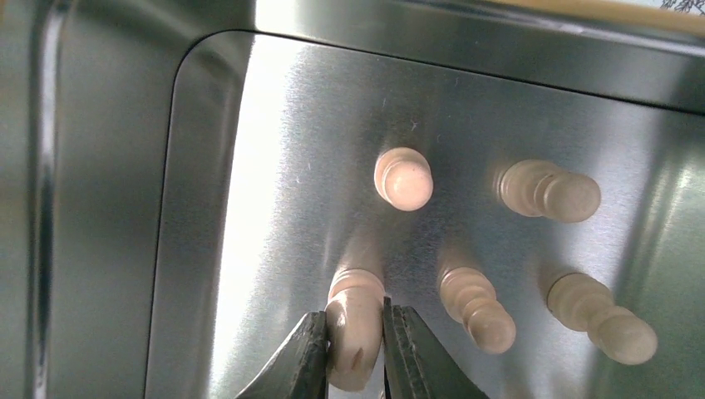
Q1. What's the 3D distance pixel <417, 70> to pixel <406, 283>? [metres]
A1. 0.064m

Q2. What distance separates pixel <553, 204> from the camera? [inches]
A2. 3.2in

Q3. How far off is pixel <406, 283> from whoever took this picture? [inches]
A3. 4.4in

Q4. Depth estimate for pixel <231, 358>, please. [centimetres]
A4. 12.0cm

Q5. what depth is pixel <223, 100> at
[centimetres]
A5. 10.5cm

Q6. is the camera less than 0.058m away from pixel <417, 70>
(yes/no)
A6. No

